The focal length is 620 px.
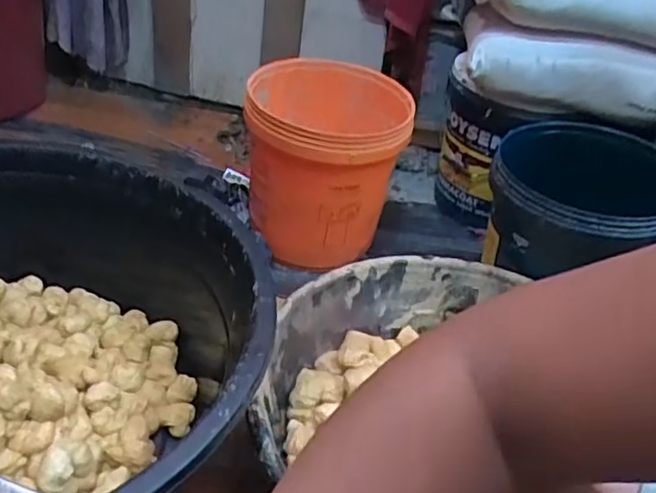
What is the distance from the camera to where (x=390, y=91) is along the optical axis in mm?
1157

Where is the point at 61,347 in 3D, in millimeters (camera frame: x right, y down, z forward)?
(-389, 147, 901)

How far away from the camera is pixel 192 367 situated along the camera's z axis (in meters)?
0.928

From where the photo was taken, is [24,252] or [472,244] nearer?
[24,252]

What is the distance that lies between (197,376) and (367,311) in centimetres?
28.7

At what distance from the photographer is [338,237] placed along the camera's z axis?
3.816 ft

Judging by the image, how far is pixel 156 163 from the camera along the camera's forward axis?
4.746 feet

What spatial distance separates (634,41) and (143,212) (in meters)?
0.850

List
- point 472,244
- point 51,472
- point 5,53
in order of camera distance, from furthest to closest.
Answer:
point 5,53, point 472,244, point 51,472

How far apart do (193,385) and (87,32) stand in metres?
1.126

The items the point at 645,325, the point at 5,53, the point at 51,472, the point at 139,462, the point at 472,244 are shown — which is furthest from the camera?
the point at 5,53

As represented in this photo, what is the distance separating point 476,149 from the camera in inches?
49.87

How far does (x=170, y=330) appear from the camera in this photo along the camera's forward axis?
0.963 m

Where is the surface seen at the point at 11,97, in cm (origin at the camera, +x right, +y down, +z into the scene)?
(-80.0, -37.6, 156.1)

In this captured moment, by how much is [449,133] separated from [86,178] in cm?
71.6

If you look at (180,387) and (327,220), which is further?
(327,220)

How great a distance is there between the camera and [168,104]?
159.2 cm

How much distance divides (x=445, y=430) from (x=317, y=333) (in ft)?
2.248

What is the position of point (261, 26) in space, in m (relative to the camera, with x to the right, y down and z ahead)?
(-0.162, -0.535, 1.506)

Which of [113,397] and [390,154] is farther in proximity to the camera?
[390,154]

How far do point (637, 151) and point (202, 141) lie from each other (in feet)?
3.057

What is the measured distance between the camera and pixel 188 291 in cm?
109.7

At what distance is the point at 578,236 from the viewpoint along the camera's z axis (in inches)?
35.77
